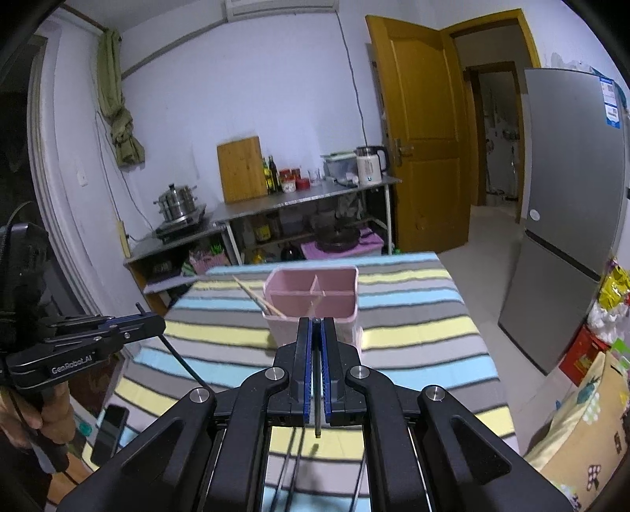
Measured in 3D, the distance from pixel 290,95 to pixel 414,132 is 0.91 m.
The depth of pixel 300,194 is 1.47 m.
The z-distance from the camera to pixel 287,237 is 1.72 m.
distance from pixel 371,407 to pixel 419,218 is roughly 1.87 m
Judging by eye, pixel 414,406 is 0.06 m from the camera.
